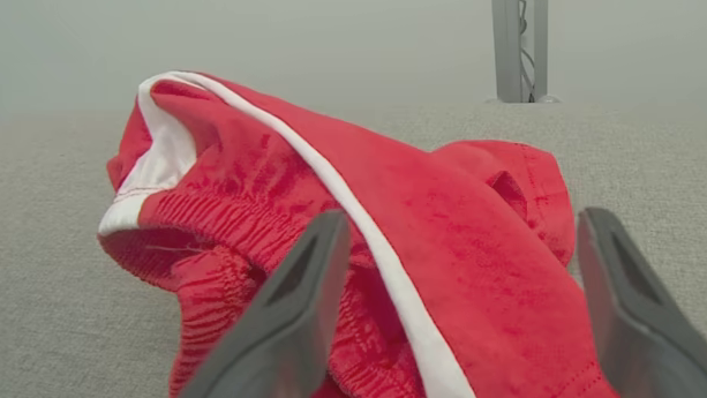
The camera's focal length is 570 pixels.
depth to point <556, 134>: 38.2 cm
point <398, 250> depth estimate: 19.1 cm
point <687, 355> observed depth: 6.6 cm
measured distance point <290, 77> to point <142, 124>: 65.2 cm
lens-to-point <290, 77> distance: 88.2 cm
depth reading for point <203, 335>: 17.3 cm
